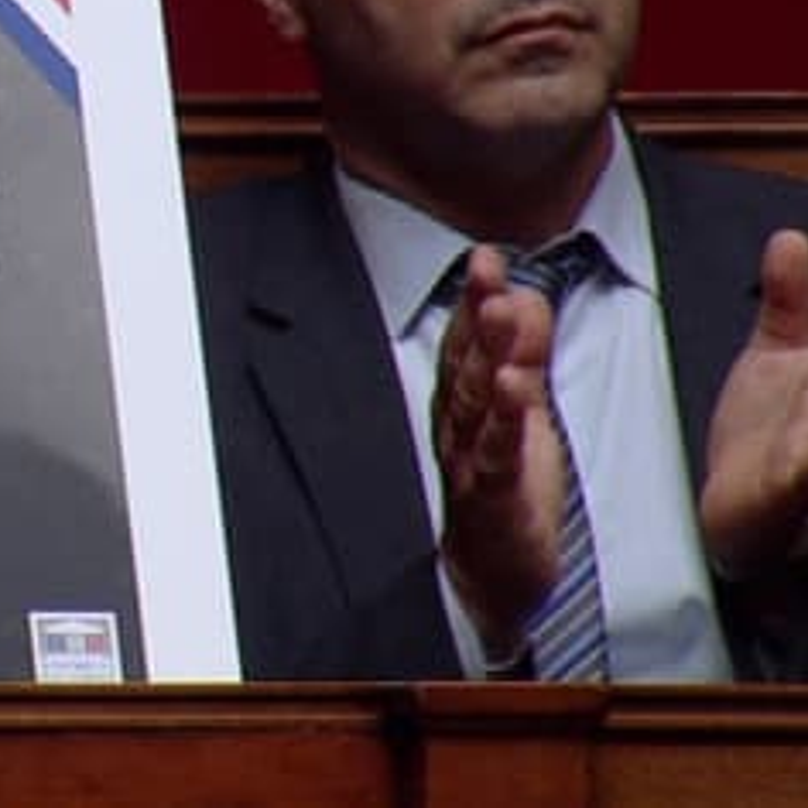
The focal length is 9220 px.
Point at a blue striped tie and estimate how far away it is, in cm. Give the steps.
Location: (576, 566)
Opposite edges: (559, 244), (573, 679)
Span in pixels = √((573 − 559)² + (679 − 244)²) = 435 px
True span ≈ 19.6 cm
Depth = focal length × true span / span in pixels = 9220 × 19.6 / 435 = 415.4 cm
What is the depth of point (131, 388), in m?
4.209
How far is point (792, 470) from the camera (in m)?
4.136
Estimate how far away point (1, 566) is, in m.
4.158
